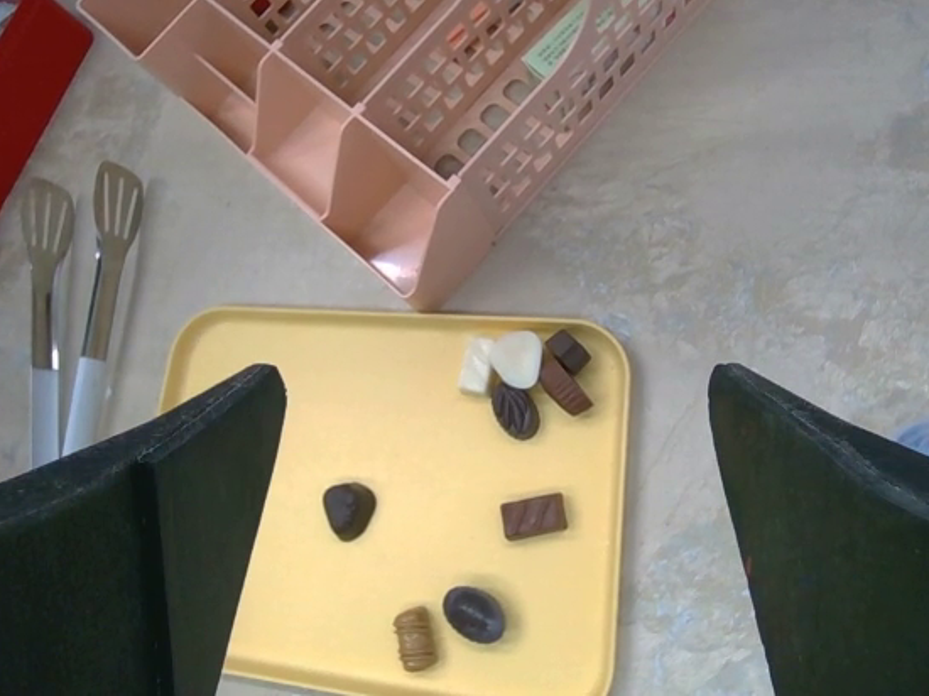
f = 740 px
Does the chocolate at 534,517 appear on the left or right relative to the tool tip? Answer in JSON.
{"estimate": "right"}
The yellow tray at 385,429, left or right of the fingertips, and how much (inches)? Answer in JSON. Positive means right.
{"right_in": -2.8}
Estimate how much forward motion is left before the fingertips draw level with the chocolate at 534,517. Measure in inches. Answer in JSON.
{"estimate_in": 3.1}
